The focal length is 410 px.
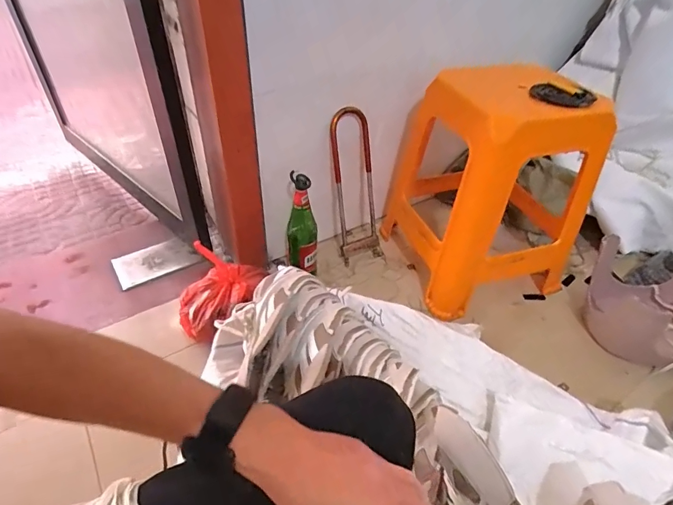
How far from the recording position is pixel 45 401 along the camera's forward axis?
24.3 cm

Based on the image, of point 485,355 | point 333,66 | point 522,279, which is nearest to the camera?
point 485,355

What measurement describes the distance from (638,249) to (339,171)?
84.1 cm

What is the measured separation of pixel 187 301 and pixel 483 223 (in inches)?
24.86

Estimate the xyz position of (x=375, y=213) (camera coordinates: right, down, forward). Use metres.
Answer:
(0.111, -0.111, 1.167)

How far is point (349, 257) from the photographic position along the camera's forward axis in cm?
104.8

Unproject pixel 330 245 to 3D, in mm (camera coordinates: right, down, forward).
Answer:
(-15, -19, 1076)

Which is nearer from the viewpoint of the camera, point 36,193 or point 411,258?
point 411,258

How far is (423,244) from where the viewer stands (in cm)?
89.4

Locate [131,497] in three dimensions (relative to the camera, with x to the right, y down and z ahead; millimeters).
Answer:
(-163, 195, 324)

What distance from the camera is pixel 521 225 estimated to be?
1151 mm

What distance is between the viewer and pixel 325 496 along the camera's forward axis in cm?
26.2

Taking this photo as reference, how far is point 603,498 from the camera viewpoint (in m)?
0.54

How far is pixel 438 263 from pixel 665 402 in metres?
0.51

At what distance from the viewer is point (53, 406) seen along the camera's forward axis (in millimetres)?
245

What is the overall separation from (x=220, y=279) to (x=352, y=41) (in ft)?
1.97

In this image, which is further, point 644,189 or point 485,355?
point 644,189

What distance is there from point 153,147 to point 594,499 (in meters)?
1.51

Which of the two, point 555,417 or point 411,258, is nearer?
point 555,417

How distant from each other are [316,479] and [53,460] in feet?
2.39

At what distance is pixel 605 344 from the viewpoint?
0.89 meters

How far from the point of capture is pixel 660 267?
104.9cm

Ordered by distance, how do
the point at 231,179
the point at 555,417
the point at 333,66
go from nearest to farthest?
1. the point at 555,417
2. the point at 333,66
3. the point at 231,179
